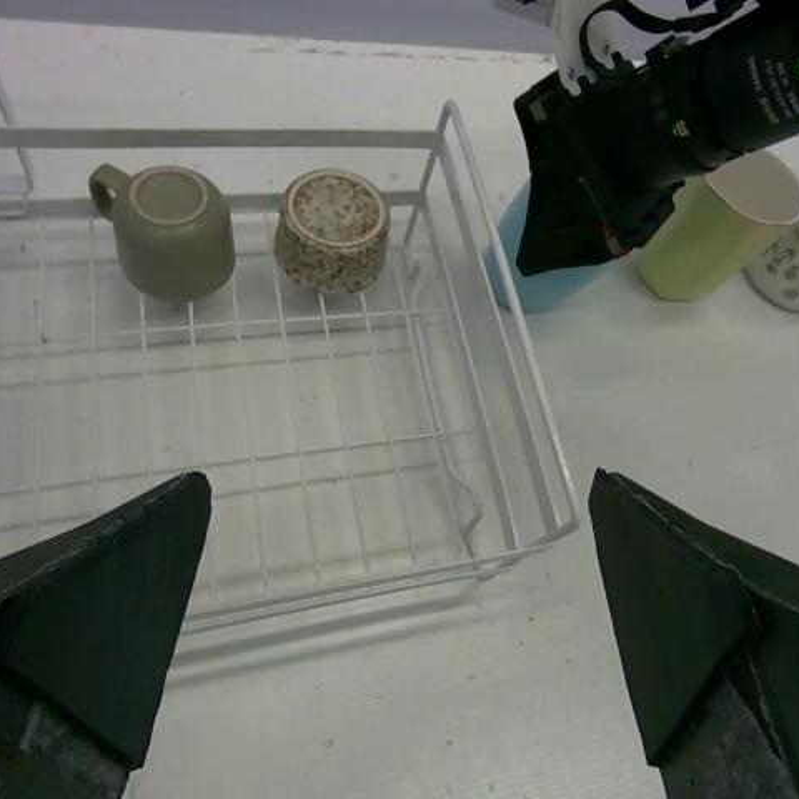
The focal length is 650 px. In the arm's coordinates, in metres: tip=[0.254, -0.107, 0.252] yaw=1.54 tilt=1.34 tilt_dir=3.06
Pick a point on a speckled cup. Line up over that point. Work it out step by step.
Speckled cup: at (332, 232)
Going straight down, the gripper lands at: (316, 654)
Gap right in the picture ~ -0.016 m (measured in the arm's xy plane; from this camera angle, the point appears right of the landing spot)
Gap up in the picture ~ 0.219 m
Picture right, in the arm's axes = (cos(yaw), sin(yaw)) = (cos(1.54), sin(1.54)) = (0.031, 1.000)
Picture up, in the arm's axes = (-sin(yaw), cos(yaw)) = (-1.000, 0.031)
Move = gap right * picture right + gap up * picture up = -0.016 * (0.031, 1.000) + 0.219 * (-1.000, 0.031) = (-0.219, -0.009) m
Target = tip + move = (0.254, -0.107) + (-0.219, -0.009) = (0.035, -0.116) m
Distance to move = sqrt((-0.219)**2 + (-0.009)**2) = 0.219 m
Already lined up (within 0.02 m)? 0.219 >= 0.02, so no
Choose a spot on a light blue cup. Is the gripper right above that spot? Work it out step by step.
Light blue cup: at (543, 292)
Going straight down, the gripper lands at: (316, 654)
Gap right in the picture ~ 0.131 m
Gap up in the picture ~ 0.228 m
Picture right, in the arm's axes = (cos(yaw), sin(yaw)) = (cos(1.54), sin(1.54)) = (0.031, 1.000)
Picture up, in the arm's axes = (-sin(yaw), cos(yaw)) = (-1.000, 0.031)
Move = gap right * picture right + gap up * picture up = 0.131 * (0.031, 1.000) + 0.228 * (-1.000, 0.031) = (-0.224, 0.138) m
Target = tip + move = (0.254, -0.107) + (-0.224, 0.138) = (0.030, 0.031) m
Distance to move = sqrt((-0.224)**2 + 0.138**2) = 0.263 m
Lined up (within 0.02 m)? 0.263 >= 0.02, so no
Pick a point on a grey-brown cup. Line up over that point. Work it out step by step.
Grey-brown cup: at (170, 217)
Going straight down, the gripper lands at: (316, 654)
Gap right in the picture ~ -0.100 m
Gap up in the picture ~ 0.200 m
Picture right, in the arm's axes = (cos(yaw), sin(yaw)) = (cos(1.54), sin(1.54)) = (0.031, 1.000)
Picture up, in the arm's axes = (-sin(yaw), cos(yaw)) = (-1.000, 0.031)
Move = gap right * picture right + gap up * picture up = -0.100 * (0.031, 1.000) + 0.200 * (-1.000, 0.031) = (-0.203, -0.094) m
Target = tip + move = (0.254, -0.107) + (-0.203, -0.094) = (0.051, -0.201) m
Distance to move = sqrt((-0.203)**2 + (-0.094)**2) = 0.224 m
Already lined up (within 0.02 m)? 0.224 >= 0.02, so no
